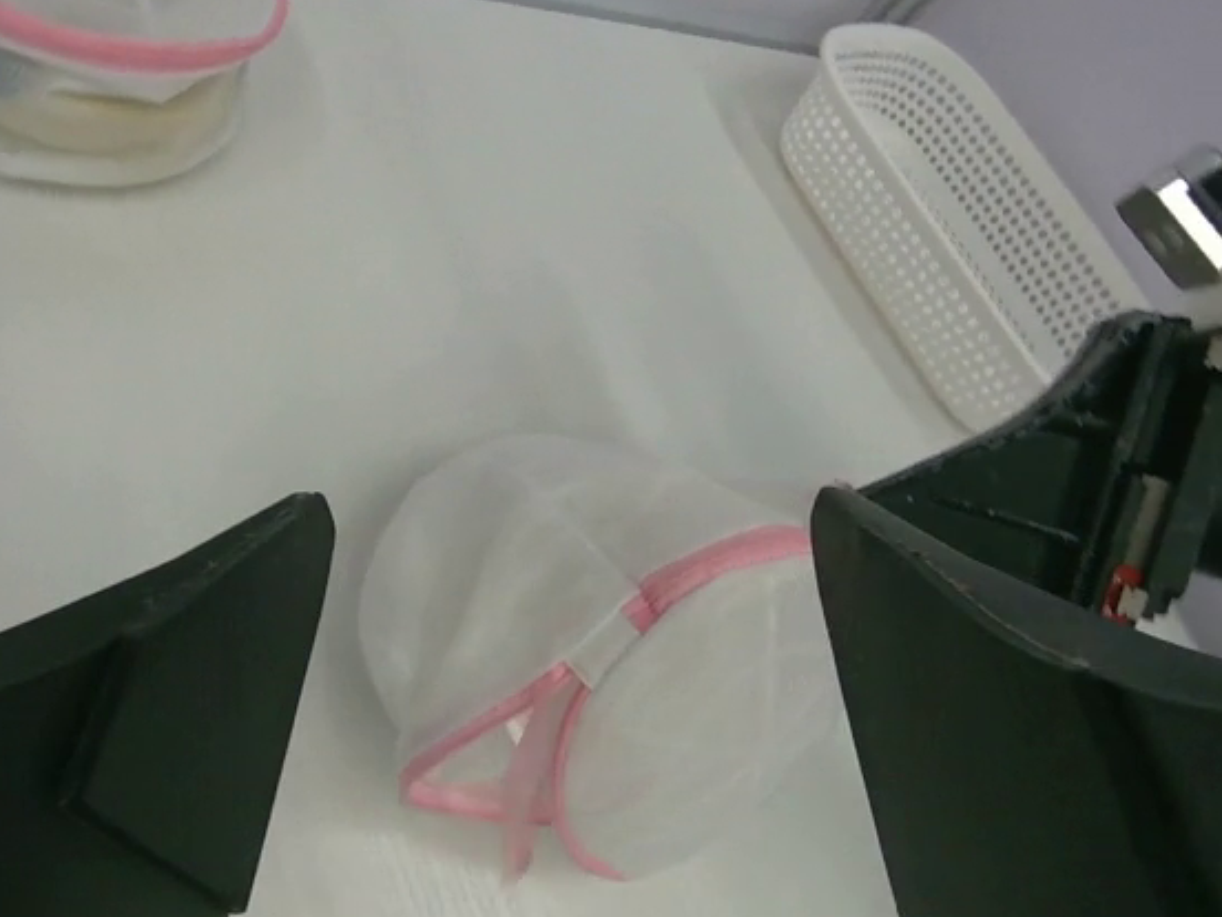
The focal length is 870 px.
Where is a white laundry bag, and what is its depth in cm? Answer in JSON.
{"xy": [592, 632], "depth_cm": 27.8}
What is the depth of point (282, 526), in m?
0.12
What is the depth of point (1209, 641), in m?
0.67
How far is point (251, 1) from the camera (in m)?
0.36
